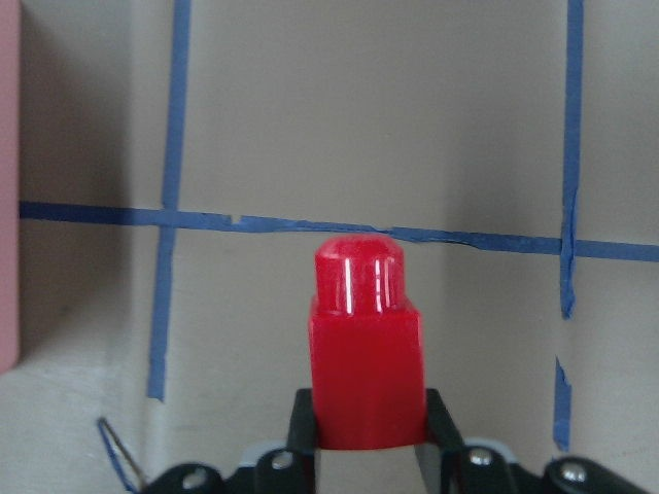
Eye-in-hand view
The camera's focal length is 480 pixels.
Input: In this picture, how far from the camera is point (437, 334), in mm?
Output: 280 mm
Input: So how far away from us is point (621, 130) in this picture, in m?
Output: 0.287 m
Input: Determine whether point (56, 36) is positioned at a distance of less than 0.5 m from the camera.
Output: Yes
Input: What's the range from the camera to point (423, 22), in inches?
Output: 11.2 in
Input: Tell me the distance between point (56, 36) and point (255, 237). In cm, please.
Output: 16.7 cm
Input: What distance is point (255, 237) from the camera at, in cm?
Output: 28.0 cm
